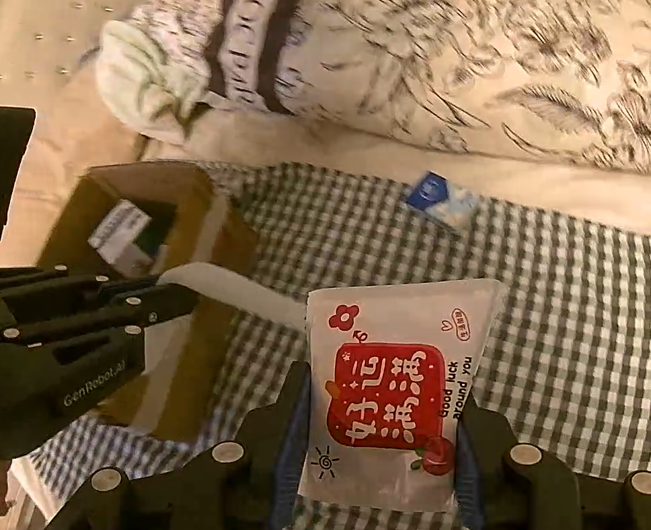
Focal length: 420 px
Give me the depth of the red label at pixel (391,395). In inches, please.
4.2 inches
is the camera less than 28 inches away from the surface at (436,160)
Yes
Estimate the camera's range to the surface at (600,305). In inches, please.
12.9 inches
Answer this for the image: the surface at (623,232) closer to the camera than the surface at (299,46)?
Yes
For this image, determine the depth of the surface at (282,246). In inches, please.
19.5 inches
